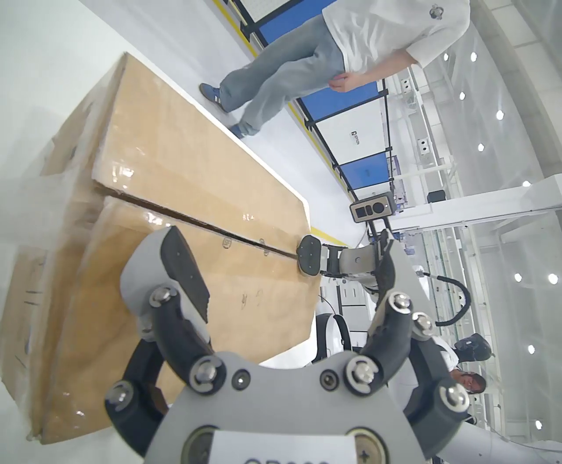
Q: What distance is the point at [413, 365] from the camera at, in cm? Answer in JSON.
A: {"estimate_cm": 8}
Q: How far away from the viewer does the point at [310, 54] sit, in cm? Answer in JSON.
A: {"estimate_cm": 111}
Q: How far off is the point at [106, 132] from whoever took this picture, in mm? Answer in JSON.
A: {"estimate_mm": 115}
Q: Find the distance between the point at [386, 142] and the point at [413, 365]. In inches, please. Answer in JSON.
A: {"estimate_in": 165}
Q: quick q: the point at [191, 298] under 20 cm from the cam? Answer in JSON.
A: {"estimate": true}
